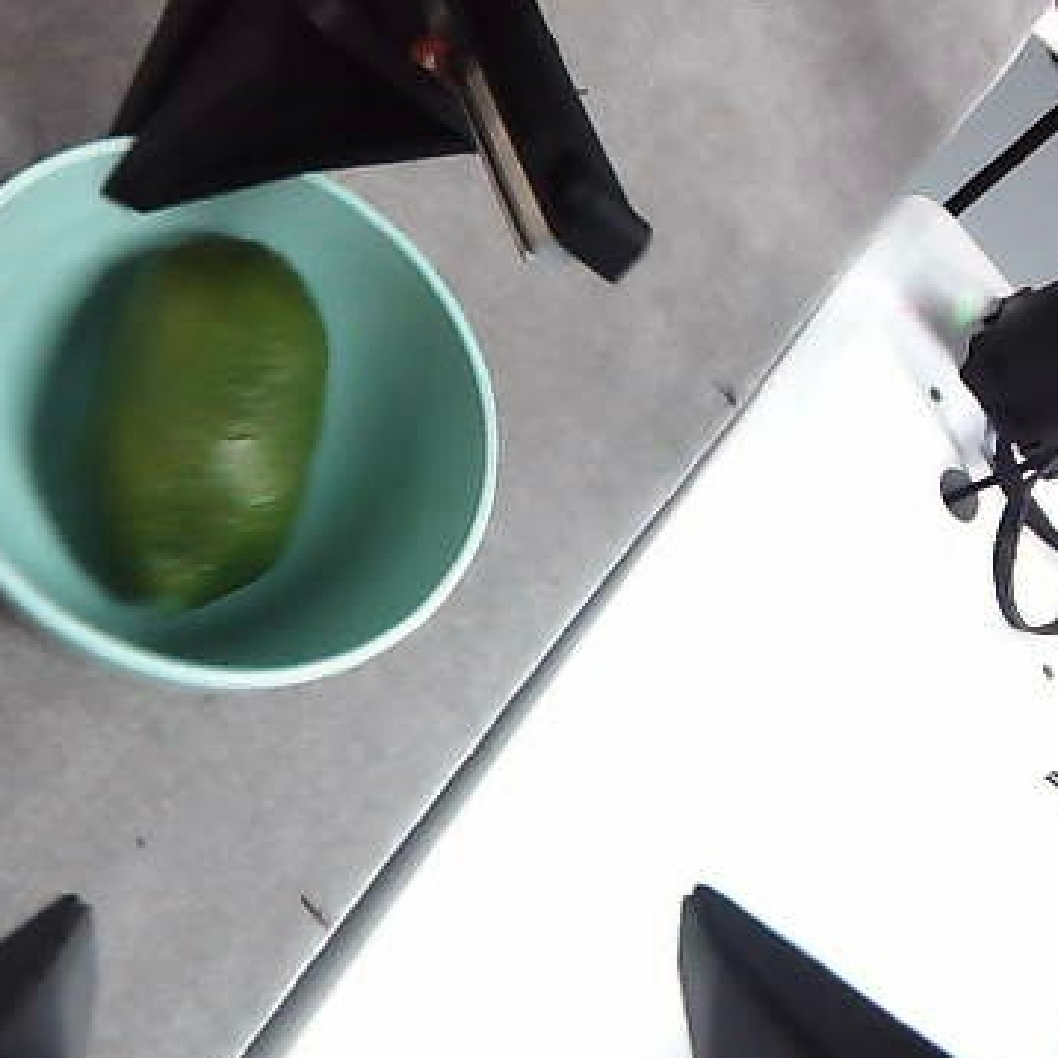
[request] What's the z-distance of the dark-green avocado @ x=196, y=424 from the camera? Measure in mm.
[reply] 282 mm.
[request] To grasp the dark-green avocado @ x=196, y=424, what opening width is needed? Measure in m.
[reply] 0.047 m.
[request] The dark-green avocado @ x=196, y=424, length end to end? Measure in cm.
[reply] 8.2 cm.
